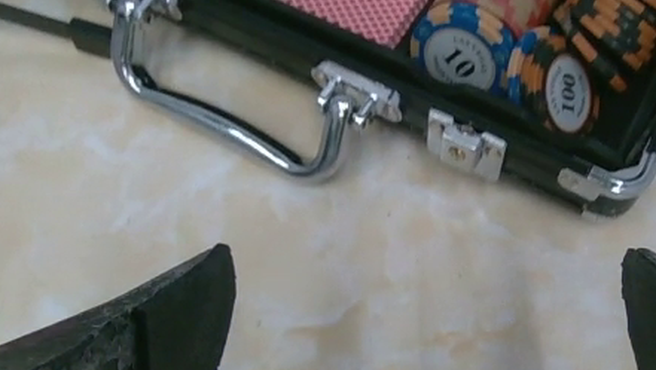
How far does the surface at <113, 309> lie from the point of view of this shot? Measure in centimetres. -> 11.3 cm
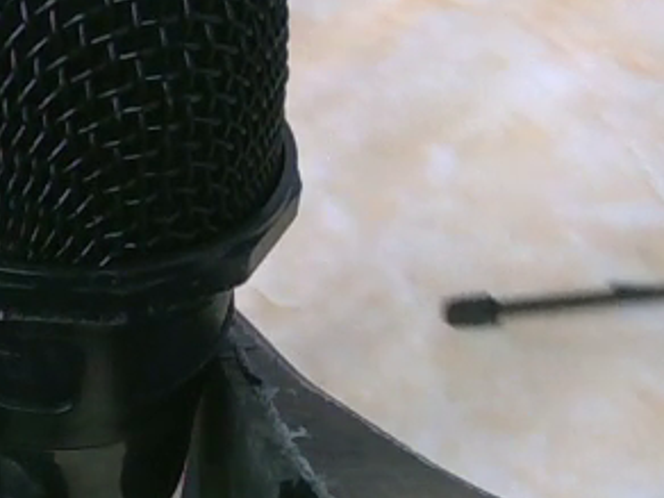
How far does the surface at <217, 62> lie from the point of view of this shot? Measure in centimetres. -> 8.9 cm
